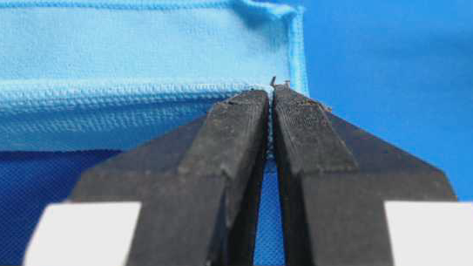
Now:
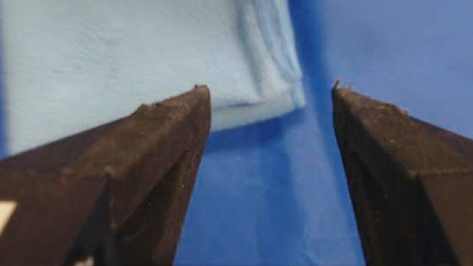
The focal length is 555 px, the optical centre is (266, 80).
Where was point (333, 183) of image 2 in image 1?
out of view
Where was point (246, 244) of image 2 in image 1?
out of view
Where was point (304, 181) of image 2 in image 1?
out of view
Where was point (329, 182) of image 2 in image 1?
out of view
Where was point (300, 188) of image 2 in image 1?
out of view
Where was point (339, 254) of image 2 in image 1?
out of view
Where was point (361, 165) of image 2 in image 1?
on the gripper
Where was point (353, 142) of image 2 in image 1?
on the gripper
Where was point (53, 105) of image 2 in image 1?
out of view
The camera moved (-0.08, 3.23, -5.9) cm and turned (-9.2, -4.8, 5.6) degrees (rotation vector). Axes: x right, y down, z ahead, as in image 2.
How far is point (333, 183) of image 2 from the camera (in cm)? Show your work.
Match in image 1: out of view, so can't triangulate
Depth by eye ~ 26.3 cm
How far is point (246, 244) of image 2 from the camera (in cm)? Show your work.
Match in image 1: out of view, so can't triangulate
Depth by eye ~ 25.6 cm
